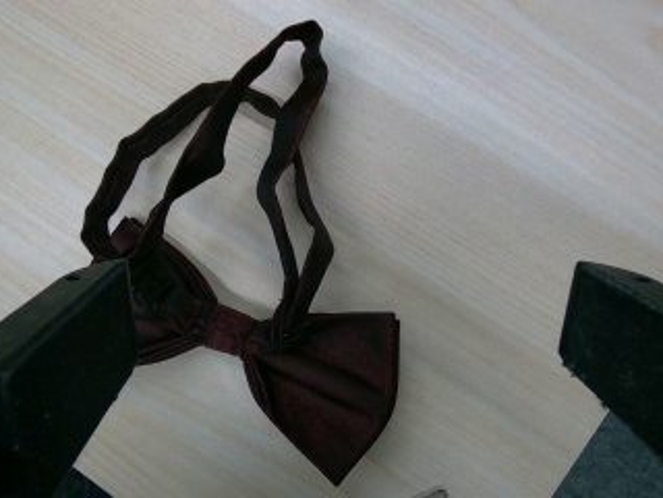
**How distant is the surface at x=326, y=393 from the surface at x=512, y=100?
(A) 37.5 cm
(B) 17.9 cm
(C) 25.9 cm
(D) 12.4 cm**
(D)

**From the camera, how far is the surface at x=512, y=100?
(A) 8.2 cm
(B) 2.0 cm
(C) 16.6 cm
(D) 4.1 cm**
(C)

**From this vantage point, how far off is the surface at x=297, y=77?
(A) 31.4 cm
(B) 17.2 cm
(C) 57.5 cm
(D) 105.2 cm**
(B)

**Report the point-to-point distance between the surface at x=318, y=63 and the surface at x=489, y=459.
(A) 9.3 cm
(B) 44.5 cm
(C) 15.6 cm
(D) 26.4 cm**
(C)

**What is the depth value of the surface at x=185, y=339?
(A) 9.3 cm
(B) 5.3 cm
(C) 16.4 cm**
(C)

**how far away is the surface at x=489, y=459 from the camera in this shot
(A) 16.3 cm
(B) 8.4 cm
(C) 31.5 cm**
(A)

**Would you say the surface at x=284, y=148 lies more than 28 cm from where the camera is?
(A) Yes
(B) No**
(B)

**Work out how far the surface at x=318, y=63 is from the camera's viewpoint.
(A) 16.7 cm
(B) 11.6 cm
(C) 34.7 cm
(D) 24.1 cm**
(A)

